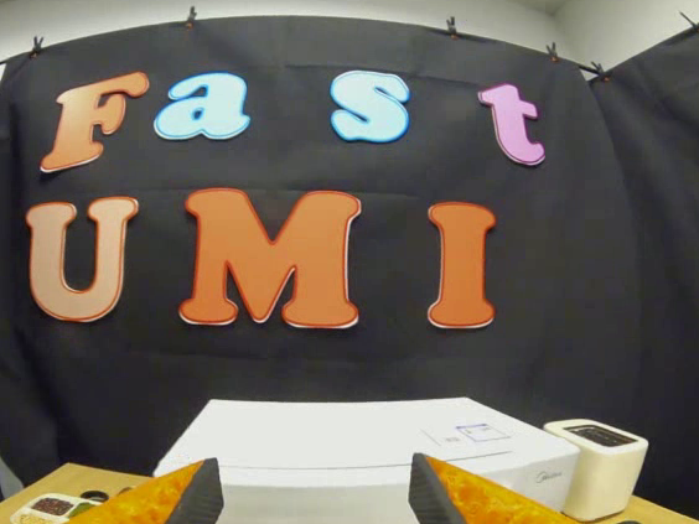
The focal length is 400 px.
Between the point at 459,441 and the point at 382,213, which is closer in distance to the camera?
the point at 459,441

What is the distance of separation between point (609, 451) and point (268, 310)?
2.284 ft

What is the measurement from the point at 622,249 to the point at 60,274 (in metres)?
1.380

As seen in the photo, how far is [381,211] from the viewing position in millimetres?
835

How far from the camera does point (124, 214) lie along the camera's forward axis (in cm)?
77.7

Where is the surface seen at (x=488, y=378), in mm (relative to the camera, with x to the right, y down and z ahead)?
(313, 283, 803)

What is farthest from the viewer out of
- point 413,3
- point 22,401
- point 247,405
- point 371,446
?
point 413,3

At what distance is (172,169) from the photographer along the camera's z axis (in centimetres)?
81.9

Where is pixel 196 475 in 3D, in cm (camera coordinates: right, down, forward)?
(-5.6, 9.0, 12.0)

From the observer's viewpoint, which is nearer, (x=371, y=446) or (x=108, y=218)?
(x=371, y=446)

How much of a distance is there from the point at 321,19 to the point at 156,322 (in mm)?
1066

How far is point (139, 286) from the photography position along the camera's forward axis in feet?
2.485

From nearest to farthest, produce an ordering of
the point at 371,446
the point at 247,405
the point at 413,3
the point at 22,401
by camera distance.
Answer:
1. the point at 371,446
2. the point at 247,405
3. the point at 22,401
4. the point at 413,3

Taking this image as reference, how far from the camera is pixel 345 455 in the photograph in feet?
1.099

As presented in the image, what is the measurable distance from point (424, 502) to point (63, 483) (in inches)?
32.35

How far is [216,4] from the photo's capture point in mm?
1038

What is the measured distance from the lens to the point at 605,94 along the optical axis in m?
0.978

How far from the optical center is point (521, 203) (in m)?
0.887

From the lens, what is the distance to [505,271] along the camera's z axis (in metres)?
0.851

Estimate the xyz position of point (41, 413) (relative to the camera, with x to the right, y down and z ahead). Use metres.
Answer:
(-0.792, 0.432, 0.725)

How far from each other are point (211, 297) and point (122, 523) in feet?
2.389

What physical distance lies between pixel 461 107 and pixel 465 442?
34.51 inches

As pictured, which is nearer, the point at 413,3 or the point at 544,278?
the point at 544,278
